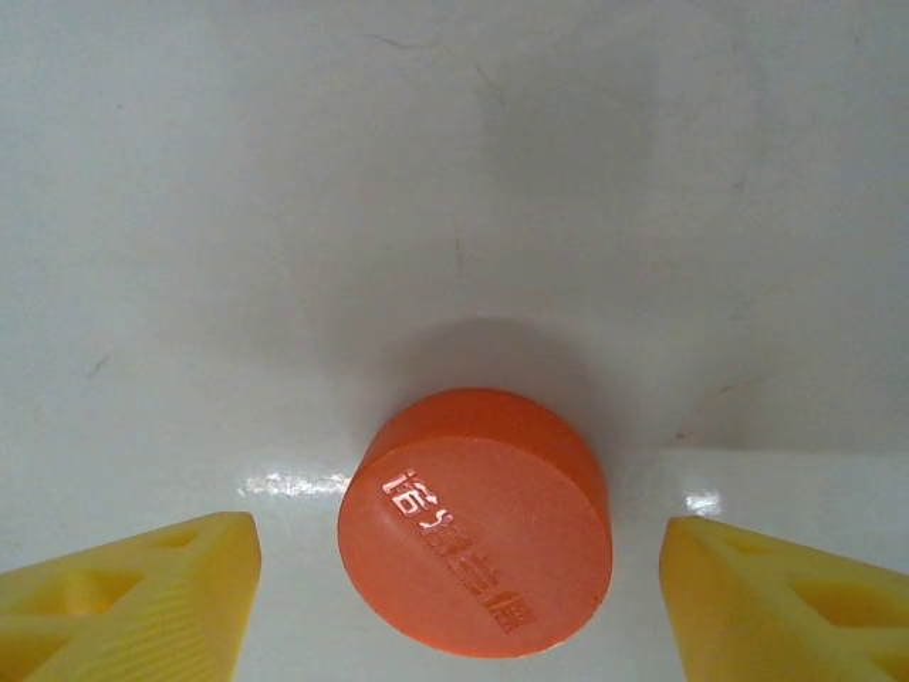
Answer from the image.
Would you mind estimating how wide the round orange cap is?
48 millimeters

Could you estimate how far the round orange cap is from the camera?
99 millimeters

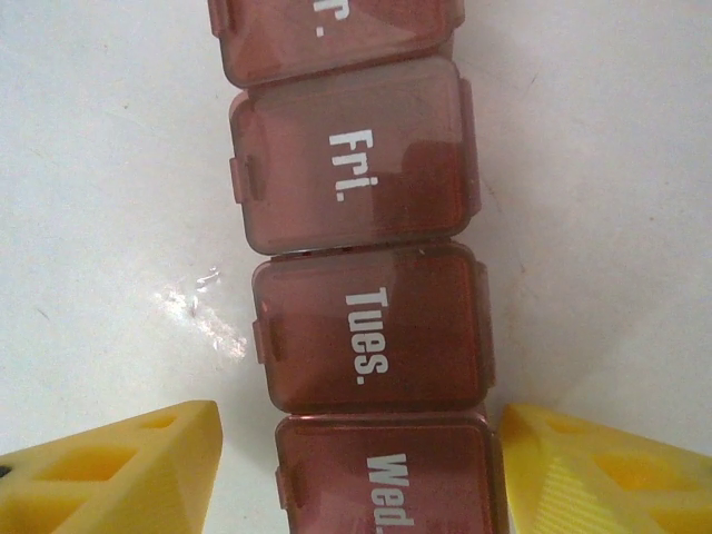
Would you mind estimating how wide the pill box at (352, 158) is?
27 millimeters

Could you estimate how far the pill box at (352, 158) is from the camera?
70 millimeters

